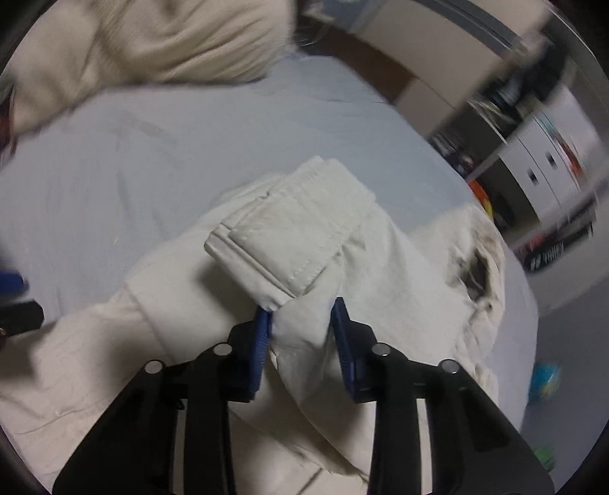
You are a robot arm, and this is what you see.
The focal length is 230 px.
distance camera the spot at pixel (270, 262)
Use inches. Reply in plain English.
The spot at pixel (270, 262) has a depth from the camera of 4 inches.

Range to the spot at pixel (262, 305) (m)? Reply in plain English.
In this image, the depth of the spot at pixel (262, 305) is roughly 0.10 meters.

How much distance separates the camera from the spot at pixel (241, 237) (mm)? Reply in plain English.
The estimated depth of the spot at pixel (241, 237) from the camera is 106 millimeters.

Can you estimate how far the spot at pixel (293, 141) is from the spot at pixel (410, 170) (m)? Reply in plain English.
The spot at pixel (293, 141) lies at a distance from the spot at pixel (410, 170) of about 0.37 meters.

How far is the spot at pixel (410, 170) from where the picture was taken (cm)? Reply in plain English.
The estimated depth of the spot at pixel (410, 170) from the camera is 59 centimeters.

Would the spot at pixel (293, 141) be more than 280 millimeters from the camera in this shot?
Yes

